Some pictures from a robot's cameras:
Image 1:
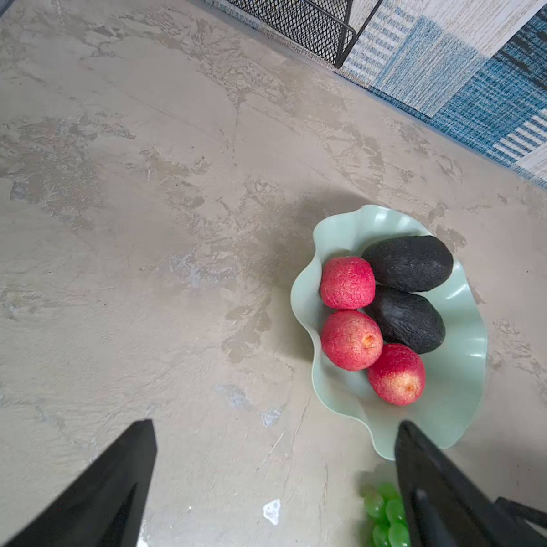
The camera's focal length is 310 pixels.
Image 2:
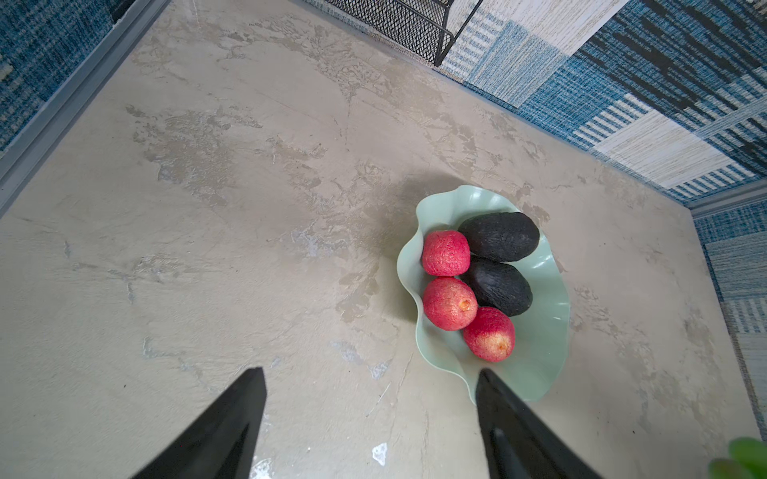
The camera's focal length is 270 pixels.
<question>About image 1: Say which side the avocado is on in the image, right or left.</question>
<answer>right</answer>
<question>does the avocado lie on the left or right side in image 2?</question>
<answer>right</answer>
